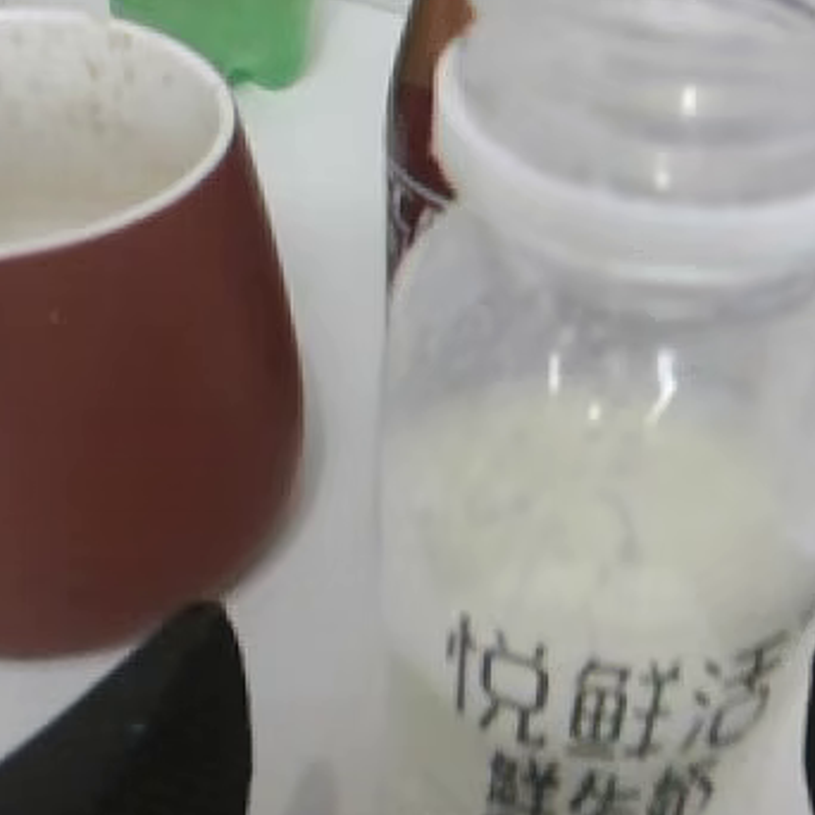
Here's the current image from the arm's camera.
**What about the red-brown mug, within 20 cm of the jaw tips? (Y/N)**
Y

